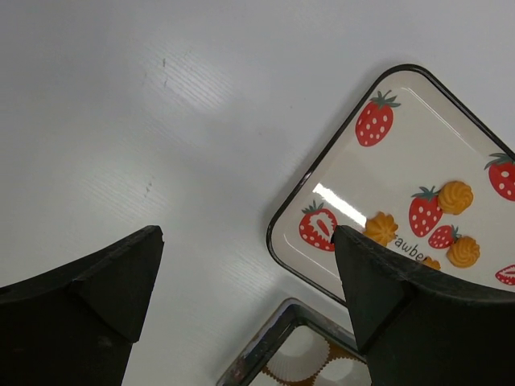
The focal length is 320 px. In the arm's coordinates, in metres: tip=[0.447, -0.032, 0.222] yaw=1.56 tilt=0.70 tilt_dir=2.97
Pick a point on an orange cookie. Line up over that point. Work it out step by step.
Orange cookie: pixel (455, 196)
Spot straight below the gripper: (230, 175)
Offset right in the picture ≈ 0.267 m
Offset up in the picture ≈ -0.031 m
Picture right, in the arm's axes = (cos(yaw), sin(yaw)) = (cos(1.56), sin(1.56)) = (0.011, 1.000)
Picture up, in the arm's axes = (-sin(yaw), cos(yaw)) = (-1.000, 0.011)
Move = offset right × picture right + offset up × picture up = 0.267 × (0.011, 1.000) + (-0.031) × (-1.000, 0.011) = (0.034, 0.267) m
Goal = tip + move = (0.447, -0.032) + (0.034, 0.267) = (0.481, 0.235) m
Distance to move = √(0.034² + 0.267²) = 0.269 m
Lined up before moving (within 0.02 m)? 0.269 ≥ 0.02, so no
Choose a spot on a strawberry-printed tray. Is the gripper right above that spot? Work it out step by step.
Strawberry-printed tray: pixel (414, 173)
Spot straight below the gripper: (230, 175)
Offset right in the picture ≈ 0.216 m
Offset up in the picture ≈ -0.003 m
Picture right, in the arm's axes = (cos(yaw), sin(yaw)) = (cos(1.56), sin(1.56)) = (0.011, 1.000)
Picture up, in the arm's axes = (-sin(yaw), cos(yaw)) = (-1.000, 0.011)
Move = offset right × picture right + offset up × picture up = 0.216 × (0.011, 1.000) + (-0.003) × (-1.000, 0.011) = (0.005, 0.216) m
Goal = tip + move = (0.447, -0.032) + (0.005, 0.216) = (0.452, 0.184) m
Distance to move = √(0.005² + 0.216²) = 0.216 m
Lined up (within 0.02 m)? 0.216 ≥ 0.02, so no
